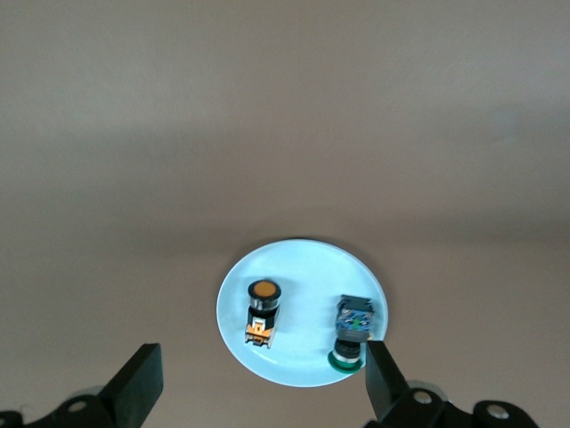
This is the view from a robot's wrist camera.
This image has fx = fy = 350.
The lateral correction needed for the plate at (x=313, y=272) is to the right.
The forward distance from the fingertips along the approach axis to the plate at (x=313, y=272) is 20.9 cm.
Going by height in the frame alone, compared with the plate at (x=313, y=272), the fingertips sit lower.
